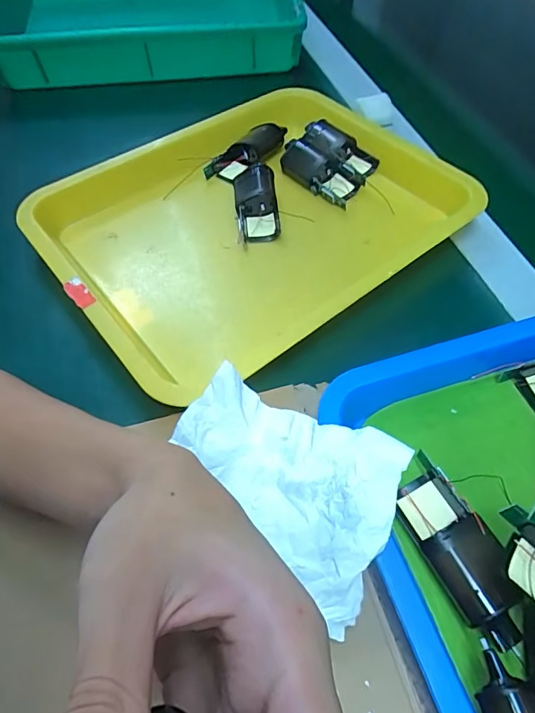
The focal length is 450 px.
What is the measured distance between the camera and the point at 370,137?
45.0 cm

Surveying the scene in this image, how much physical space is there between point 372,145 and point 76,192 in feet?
0.940

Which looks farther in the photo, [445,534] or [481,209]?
[481,209]

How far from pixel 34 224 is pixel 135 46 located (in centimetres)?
28.3

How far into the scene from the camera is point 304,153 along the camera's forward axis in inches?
17.05

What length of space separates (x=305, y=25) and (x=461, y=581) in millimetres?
580

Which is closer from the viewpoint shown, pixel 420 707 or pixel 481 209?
pixel 420 707

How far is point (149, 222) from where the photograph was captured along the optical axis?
41.6 centimetres

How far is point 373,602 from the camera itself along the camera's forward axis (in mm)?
238

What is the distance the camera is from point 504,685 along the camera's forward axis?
0.192 metres

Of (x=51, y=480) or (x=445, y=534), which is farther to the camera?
(x=445, y=534)

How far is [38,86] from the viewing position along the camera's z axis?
56.8 centimetres

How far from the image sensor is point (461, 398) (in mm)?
305

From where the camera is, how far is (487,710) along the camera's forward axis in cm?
19.3

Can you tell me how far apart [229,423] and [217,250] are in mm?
172

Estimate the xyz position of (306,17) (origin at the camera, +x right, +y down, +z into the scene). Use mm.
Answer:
(44, -384, 516)

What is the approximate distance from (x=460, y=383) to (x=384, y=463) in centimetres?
10.2

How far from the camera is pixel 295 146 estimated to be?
17.07 inches

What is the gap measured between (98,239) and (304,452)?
0.274m

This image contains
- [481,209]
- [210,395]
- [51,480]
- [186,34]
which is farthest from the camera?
[186,34]

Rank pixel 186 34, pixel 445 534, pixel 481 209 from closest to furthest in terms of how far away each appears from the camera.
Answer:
pixel 445 534 → pixel 481 209 → pixel 186 34

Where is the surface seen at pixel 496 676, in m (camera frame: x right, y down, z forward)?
(0.099, 0.138, 0.196)

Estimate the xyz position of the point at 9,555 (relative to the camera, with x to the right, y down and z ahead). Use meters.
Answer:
(-0.142, 0.109, 0.249)
